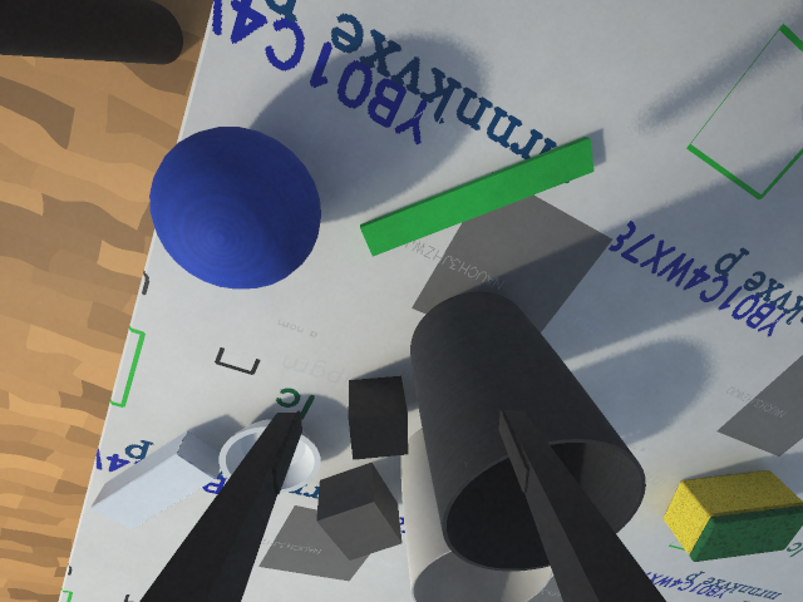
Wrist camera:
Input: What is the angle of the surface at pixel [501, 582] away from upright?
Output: 0°
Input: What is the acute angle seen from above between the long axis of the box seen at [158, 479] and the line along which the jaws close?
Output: 33°
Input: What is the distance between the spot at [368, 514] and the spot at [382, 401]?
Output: 9.6 cm
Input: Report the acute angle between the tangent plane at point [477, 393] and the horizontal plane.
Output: 90°
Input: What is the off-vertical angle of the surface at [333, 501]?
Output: 0°
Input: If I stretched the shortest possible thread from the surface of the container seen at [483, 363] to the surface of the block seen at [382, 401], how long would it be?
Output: 0.9 cm
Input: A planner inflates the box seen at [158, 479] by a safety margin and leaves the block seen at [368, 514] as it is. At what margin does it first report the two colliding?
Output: 7.2 cm
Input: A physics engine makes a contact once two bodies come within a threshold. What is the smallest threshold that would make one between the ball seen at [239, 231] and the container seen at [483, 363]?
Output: 8.2 cm
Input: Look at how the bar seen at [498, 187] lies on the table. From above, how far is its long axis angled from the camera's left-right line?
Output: 20°
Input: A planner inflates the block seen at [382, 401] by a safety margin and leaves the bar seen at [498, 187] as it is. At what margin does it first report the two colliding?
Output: 8.8 cm
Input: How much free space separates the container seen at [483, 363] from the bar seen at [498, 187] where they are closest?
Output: 4.4 cm
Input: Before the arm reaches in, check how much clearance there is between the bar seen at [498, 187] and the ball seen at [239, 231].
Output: 2.7 cm
